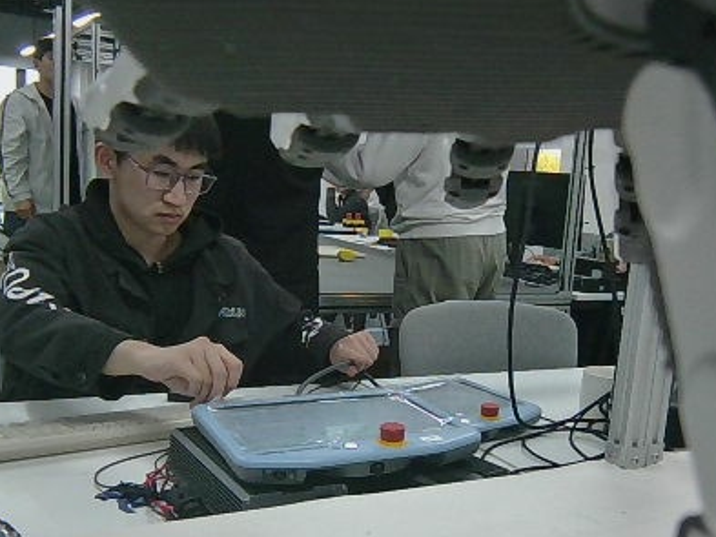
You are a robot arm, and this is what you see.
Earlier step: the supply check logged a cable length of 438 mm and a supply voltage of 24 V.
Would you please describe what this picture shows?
A person in glasses and dark clothing sits at a white table with two blue-framed panels and some cables on it, while other people stand in the workspace behind.
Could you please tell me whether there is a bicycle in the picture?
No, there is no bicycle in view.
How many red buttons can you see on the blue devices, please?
Two red buttons.
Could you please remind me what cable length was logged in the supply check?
438 mm
Which is the closer of the two, the black hoodie near (148, 290) or the spot at (124, 113)? Answer in a sentence.
Looking at the black hoodie near (148, 290) and the spot at (124, 113), what sits nearer the lens is the spot at (124, 113).
I'd like the distance from the camera to the spot at (219, 485). (in millimeters) Answer in a sentence.
From the lens, the spot at (219, 485) is about 885 millimeters away.
What's the depth of the spot at (687, 26) in this frame (millimeters)? Answer in a sentence.
The z-distance from the camera to the spot at (687, 26) is 74 millimeters.
Which has the larger distance to the camera, the spot at (576, 35) or the spot at (173, 190)? Answer in a sentence.
Between the spot at (173, 190) and the spot at (576, 35), the one that lies farther from the camera is the spot at (173, 190).
